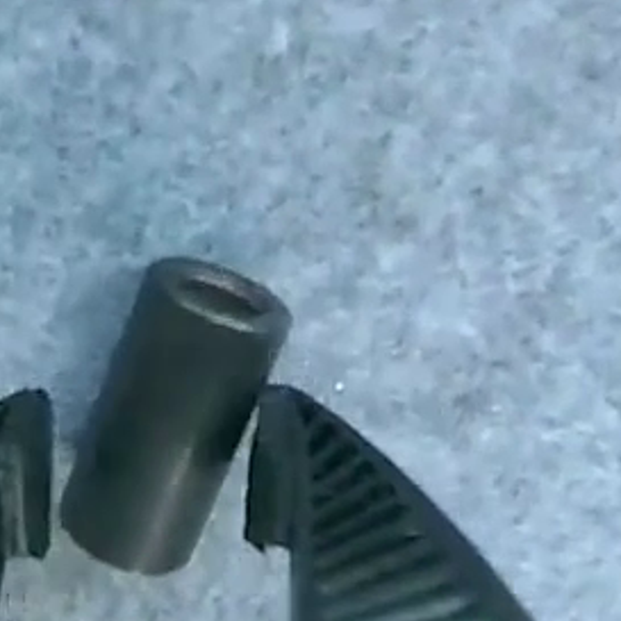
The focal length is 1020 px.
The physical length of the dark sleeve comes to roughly 3.6 cm.
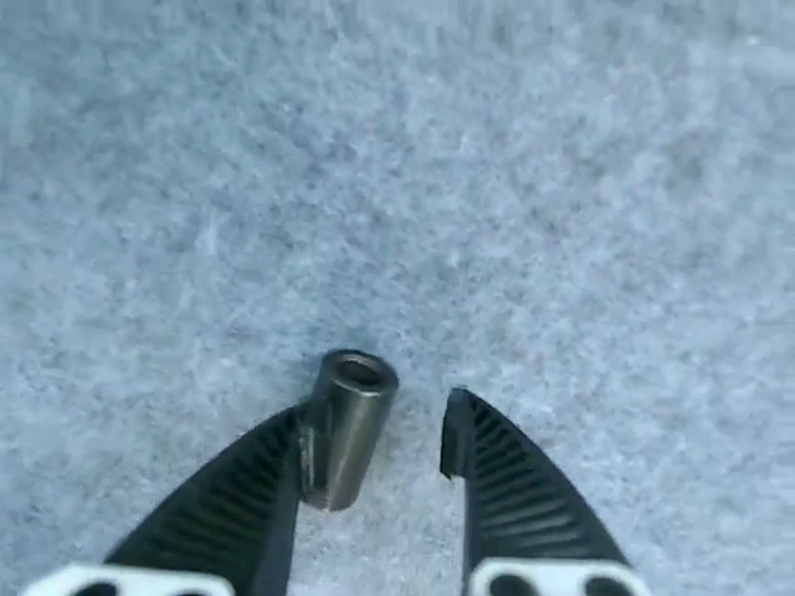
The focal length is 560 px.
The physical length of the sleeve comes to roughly 3.4 cm.
